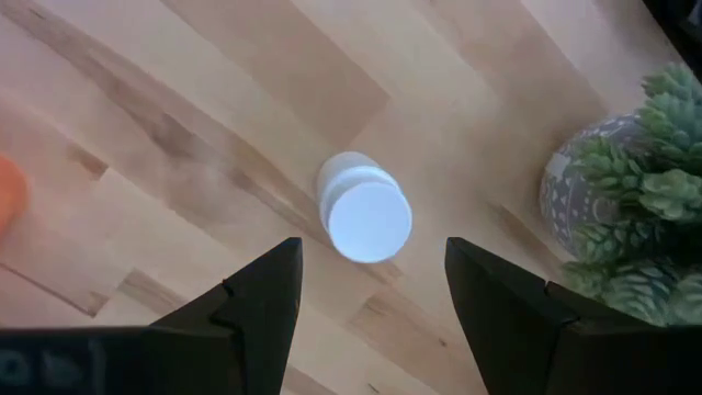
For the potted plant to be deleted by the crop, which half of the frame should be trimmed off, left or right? Right
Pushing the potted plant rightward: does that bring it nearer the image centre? No
